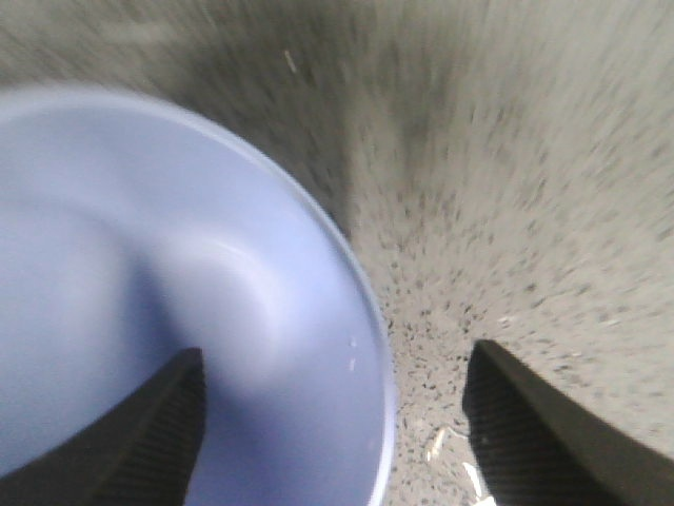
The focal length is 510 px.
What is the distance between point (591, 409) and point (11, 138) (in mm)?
205

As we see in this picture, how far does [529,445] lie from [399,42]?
145 millimetres

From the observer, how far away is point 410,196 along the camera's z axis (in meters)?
0.191

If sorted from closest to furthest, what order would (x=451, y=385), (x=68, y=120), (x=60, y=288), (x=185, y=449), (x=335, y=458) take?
(x=185, y=449) < (x=68, y=120) < (x=335, y=458) < (x=60, y=288) < (x=451, y=385)

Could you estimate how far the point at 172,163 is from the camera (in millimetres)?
143

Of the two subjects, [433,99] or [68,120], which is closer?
[68,120]

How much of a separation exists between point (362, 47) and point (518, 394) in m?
0.139

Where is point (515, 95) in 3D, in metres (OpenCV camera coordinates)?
(0.062, -0.052, 0.185)

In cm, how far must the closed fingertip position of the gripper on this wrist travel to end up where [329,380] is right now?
5.2

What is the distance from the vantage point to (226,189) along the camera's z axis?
0.149 m

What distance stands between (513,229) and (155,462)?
0.145 meters

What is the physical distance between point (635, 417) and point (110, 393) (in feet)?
0.637

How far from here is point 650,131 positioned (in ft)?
0.596

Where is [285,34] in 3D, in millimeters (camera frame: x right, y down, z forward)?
(-20, -75, 188)

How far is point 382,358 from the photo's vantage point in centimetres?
12.3

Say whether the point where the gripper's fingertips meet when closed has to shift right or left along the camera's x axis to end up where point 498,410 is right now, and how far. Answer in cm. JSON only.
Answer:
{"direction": "right", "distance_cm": 2.9}

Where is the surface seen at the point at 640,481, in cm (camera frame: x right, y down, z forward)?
(3.7, 3.0, 6.5)

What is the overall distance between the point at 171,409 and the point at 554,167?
15.3cm

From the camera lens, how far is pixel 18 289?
162 mm

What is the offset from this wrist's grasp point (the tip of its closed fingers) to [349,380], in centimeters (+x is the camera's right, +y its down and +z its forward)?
(0.2, 1.0, 3.9)

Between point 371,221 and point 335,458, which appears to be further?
point 371,221

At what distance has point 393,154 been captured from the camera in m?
0.190

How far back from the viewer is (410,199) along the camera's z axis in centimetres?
19.1

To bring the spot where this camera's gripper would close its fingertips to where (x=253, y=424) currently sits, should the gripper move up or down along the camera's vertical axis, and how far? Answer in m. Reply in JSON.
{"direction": "down", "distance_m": 0.033}

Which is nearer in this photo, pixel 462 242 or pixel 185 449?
pixel 185 449

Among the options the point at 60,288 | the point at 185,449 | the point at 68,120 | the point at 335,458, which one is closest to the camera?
the point at 185,449

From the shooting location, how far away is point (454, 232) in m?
0.191
